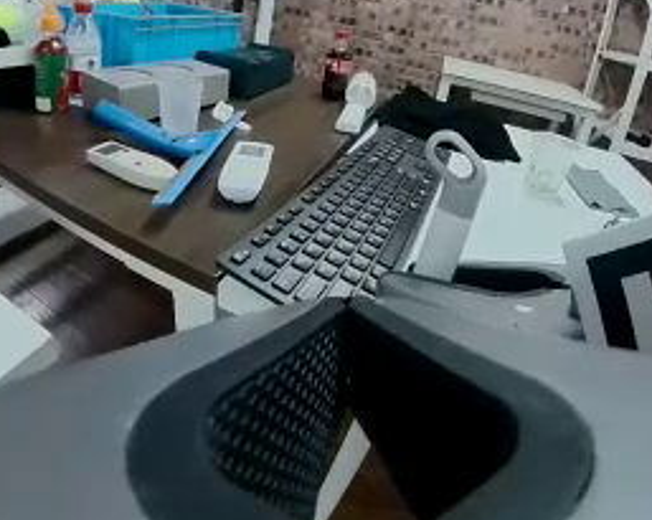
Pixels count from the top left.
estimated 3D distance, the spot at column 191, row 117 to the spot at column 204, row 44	0.359 meters.
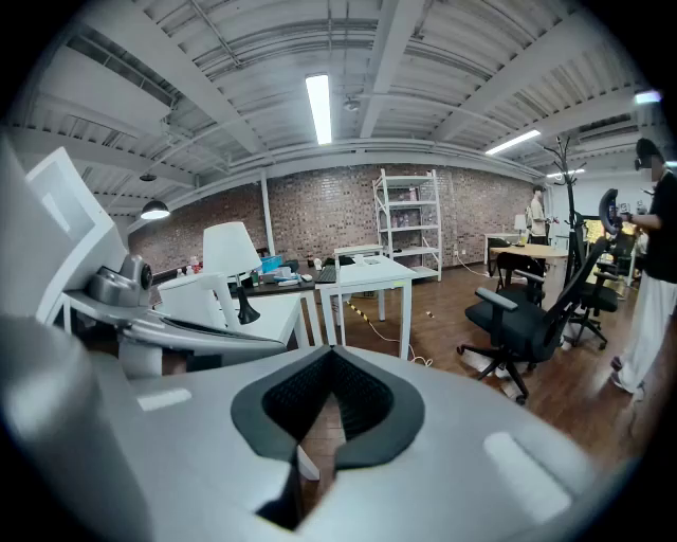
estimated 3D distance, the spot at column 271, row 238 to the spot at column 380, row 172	2.494 meters.
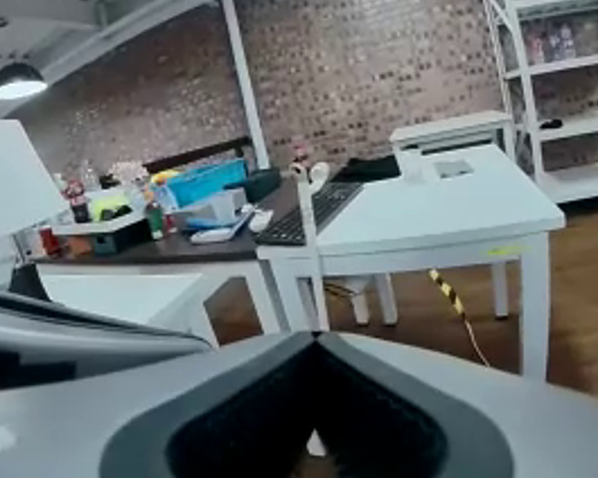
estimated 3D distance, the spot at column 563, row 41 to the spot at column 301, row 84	2.013 meters.
